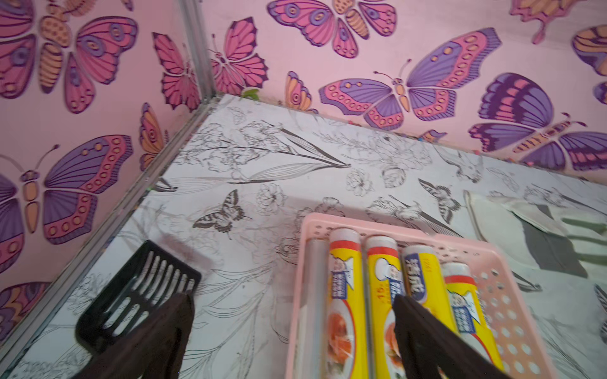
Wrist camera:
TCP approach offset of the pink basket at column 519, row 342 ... 6.8 centimetres
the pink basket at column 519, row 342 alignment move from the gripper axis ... 24.0 centimetres to the right / 15.3 centimetres down
